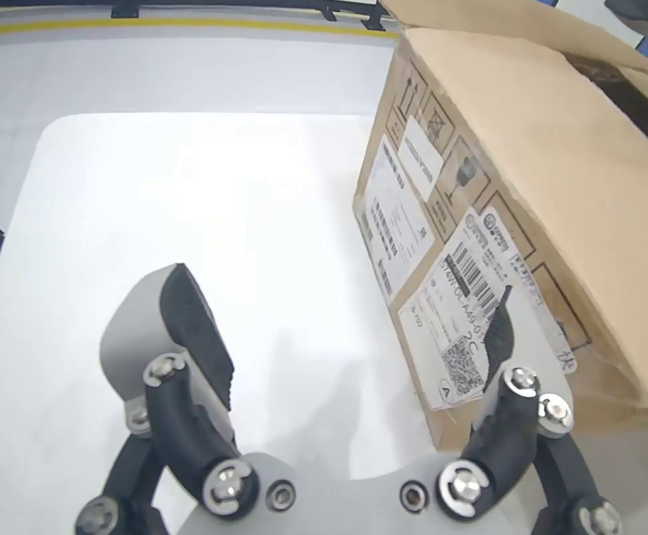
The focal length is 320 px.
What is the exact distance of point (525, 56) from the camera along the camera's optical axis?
19.4 centimetres

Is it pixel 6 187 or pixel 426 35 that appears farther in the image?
pixel 6 187

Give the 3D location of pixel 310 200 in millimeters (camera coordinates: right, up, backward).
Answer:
(-13, 67, -321)

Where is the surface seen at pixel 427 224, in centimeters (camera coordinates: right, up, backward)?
(6.5, 2.7, -19.5)

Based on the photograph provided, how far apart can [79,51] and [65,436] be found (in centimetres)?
190.8

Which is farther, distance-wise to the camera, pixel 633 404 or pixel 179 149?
pixel 179 149

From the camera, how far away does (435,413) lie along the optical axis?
0.209 metres

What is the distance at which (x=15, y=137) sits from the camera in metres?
1.109

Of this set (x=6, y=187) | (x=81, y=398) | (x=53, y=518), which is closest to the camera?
(x=53, y=518)

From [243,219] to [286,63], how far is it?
1.665 metres

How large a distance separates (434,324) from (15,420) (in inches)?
10.62

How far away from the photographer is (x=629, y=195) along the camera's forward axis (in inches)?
5.18

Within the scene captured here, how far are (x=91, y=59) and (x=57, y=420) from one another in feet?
5.945

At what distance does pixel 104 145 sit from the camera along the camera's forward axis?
1.058ft

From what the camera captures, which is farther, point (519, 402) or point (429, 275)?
point (429, 275)

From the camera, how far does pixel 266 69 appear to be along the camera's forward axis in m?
1.566

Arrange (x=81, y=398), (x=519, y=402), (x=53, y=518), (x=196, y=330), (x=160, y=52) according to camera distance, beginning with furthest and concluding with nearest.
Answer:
(x=160, y=52)
(x=81, y=398)
(x=53, y=518)
(x=196, y=330)
(x=519, y=402)

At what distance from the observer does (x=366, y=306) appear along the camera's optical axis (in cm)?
26.6

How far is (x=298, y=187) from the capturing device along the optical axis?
12.93 inches

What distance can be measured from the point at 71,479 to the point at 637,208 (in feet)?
1.092

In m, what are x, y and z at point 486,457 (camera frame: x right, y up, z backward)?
(0.033, -0.039, -0.061)

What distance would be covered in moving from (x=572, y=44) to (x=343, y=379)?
32.1 centimetres

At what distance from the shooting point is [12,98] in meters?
1.220
